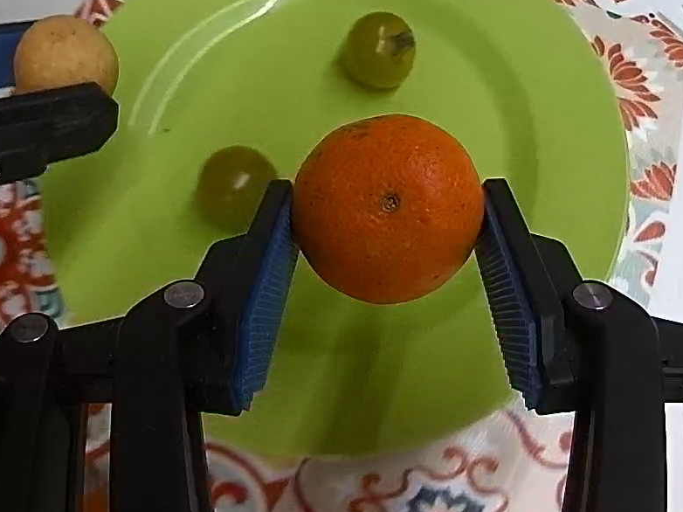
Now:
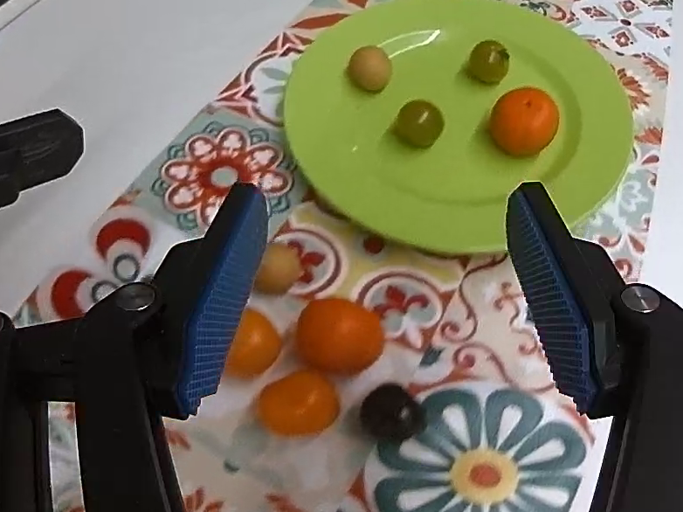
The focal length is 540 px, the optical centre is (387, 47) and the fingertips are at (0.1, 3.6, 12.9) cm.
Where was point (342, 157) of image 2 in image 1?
[128, 215]
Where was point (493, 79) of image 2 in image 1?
[386, 83]
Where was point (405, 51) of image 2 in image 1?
[232, 32]
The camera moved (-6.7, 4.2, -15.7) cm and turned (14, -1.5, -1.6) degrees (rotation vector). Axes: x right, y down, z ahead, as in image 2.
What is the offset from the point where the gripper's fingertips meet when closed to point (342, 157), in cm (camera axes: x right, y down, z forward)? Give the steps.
In image 1: (128, 215)
Lens distortion: too large to triangulate
Depth by eye ≈ 30.1 cm
Right of the camera = (x - centre x) · depth / focal length = (342 - 387) · 30.1 / 540 = -2.5 cm
Down from the camera = (y - centre y) · depth / focal length = (157 - 47) · 30.1 / 540 = 6.1 cm
Offset = (right, down, depth) - fingertips = (-2.5, 6.1, 30.1) - (0.1, 3.6, 12.9) = (-2.6, 2.5, 17.2) cm
Is that point where the fingertips would close? no
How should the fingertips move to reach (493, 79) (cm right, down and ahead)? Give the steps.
In image 1: (386, 83)
Lens distortion: small
With the camera's turn undone = (386, 83) rotated by (-14, 1.5, 1.6) degrees = (398, 221)
Parallax in y = 221 - 79 = 142 px
Pixels from centre = 221 - 47 = 174 px
Depth = (focal length · move down - pixels from centre · move ahead) / parallax = (540 · 4.2 - 174 · (-15.7)) / 142 = (2268 - (-2731.8)) / 142 = 4999.8 / 142 = 35.2 cm
Right of the camera = (x - centre x) · depth / focal length = (493 - 387) · 35.2 / 540 = 6.9 cm
Down from the camera = (y - centre y) · depth / focal length = (79 - 47) · 35.2 / 540 = 2.1 cm
Offset = (right, down, depth) - fingertips = (6.9, 2.1, 35.2) - (0.1, 3.6, 12.9) = (6.8, -1.5, 22.3) cm
Is that point where the fingertips would close? no
